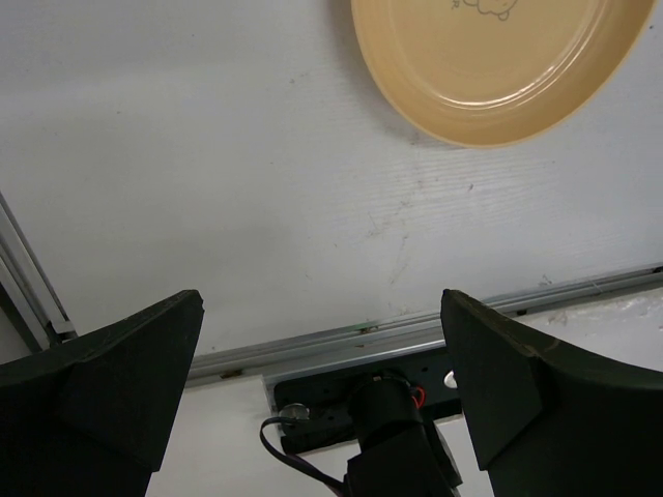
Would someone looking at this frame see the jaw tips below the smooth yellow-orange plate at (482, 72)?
yes

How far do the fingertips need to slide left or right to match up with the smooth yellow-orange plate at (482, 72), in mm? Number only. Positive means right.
+107

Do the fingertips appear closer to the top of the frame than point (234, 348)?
yes

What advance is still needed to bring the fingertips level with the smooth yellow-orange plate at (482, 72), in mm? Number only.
186

